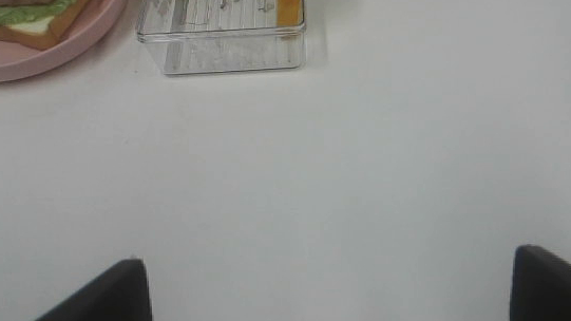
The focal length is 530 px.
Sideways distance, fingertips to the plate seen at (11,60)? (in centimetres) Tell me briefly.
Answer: About 25.7 centimeters left.
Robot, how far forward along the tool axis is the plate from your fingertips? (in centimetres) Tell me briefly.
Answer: The plate is 35.2 centimeters ahead.
